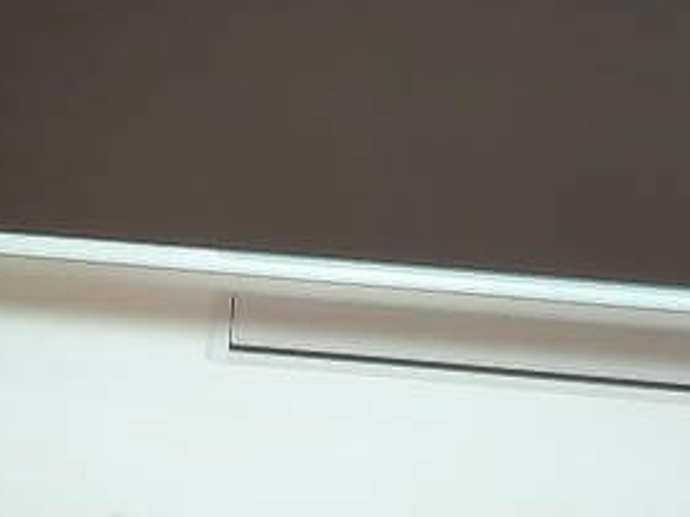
Of the point at x=647, y=299 and the point at x=347, y=1, is the latter farther from the camera? nope
How far back from the lens is the point at x=423, y=258? In centimeters, please. 87.3 cm
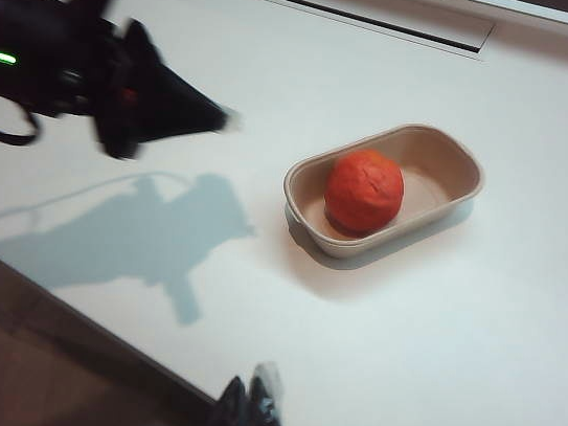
Of the point at x=117, y=260 and the point at x=23, y=359, is the latter farther from the camera? yep
How far back from the lens is the point at x=86, y=349? In centimeters, please. 123.6 cm
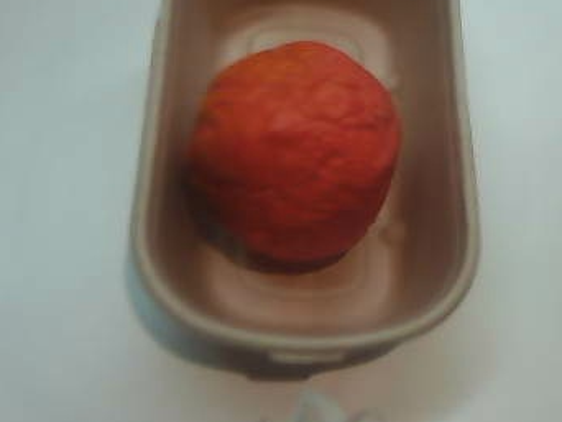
Of the point at x=114, y=165 and the point at x=245, y=109, is the latter farther from the camera? nope
How far back from the lens is the point at x=293, y=302? In centimeters, please. 28.0 cm
